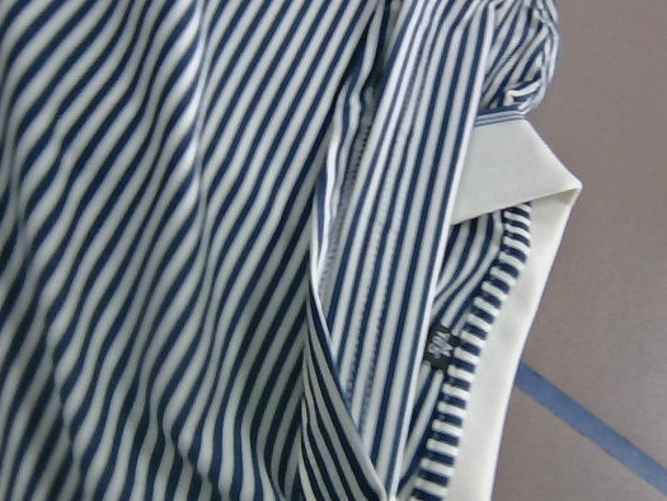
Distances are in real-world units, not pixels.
I'd like to know the distance between pixel (x=634, y=190) and pixel (x=310, y=337). Round it.
approximately 0.21 m
Which one's further back, pixel (x=634, y=190) or pixel (x=266, y=370)?
pixel (x=634, y=190)
From where this photo was taken, how far away is pixel (x=76, y=275)? Round it.
approximately 0.16 m
Along the viewing direction, how far away is pixel (x=88, y=229)? Round it.
approximately 0.16 m
Depth reading at pixel (x=310, y=337)? Round it.
approximately 0.17 m
